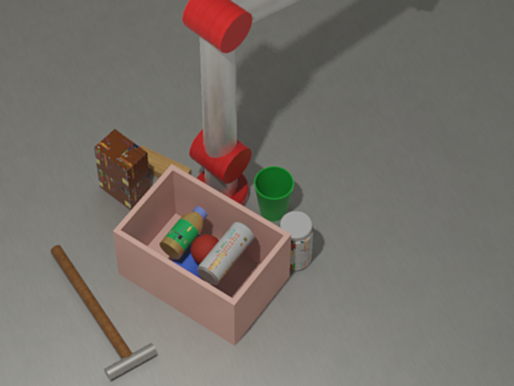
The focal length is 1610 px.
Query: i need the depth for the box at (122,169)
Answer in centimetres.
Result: 337 centimeters
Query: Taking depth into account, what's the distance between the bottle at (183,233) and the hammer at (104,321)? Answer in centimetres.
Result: 25 centimeters
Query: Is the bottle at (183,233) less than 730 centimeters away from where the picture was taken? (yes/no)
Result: yes
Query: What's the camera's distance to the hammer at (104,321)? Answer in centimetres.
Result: 331 centimeters
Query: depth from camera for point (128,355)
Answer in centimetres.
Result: 326 centimeters
